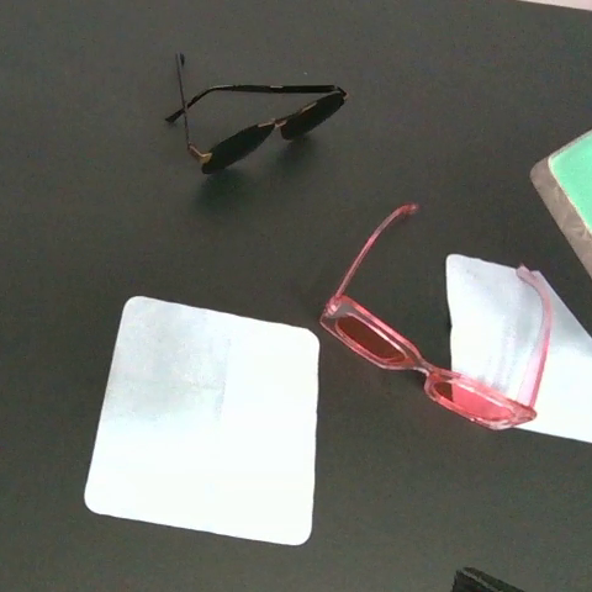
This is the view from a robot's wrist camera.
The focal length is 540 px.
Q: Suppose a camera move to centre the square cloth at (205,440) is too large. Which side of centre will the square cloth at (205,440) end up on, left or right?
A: right
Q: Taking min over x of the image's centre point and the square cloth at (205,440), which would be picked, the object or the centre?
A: the object
